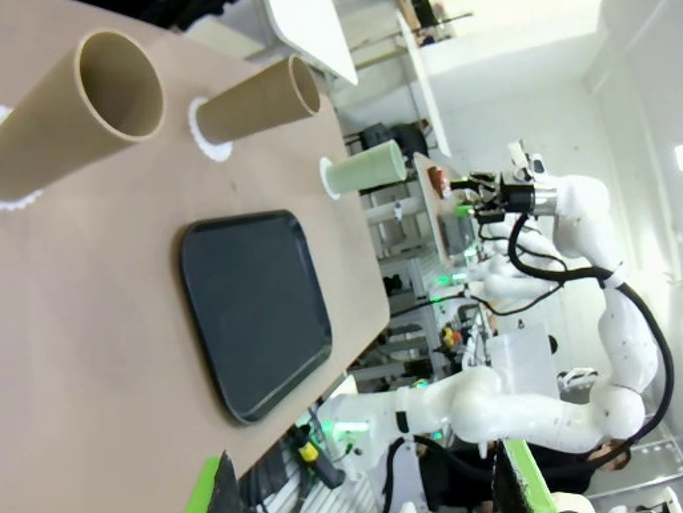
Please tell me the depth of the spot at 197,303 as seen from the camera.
Roughly 21.2 in.
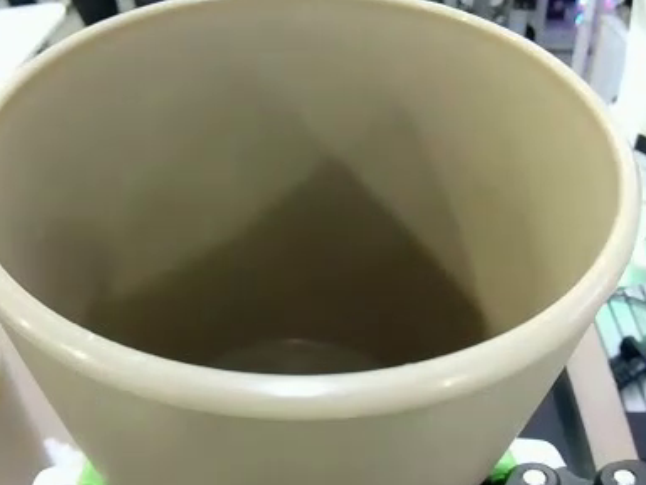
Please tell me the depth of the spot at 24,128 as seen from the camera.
Roughly 3.2 in.
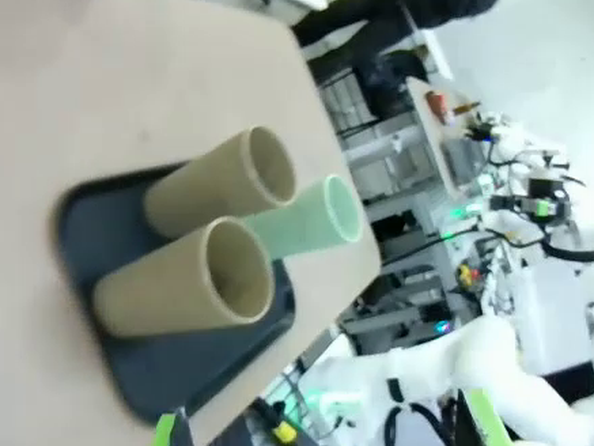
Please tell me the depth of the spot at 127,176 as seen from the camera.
Roughly 20.2 in.
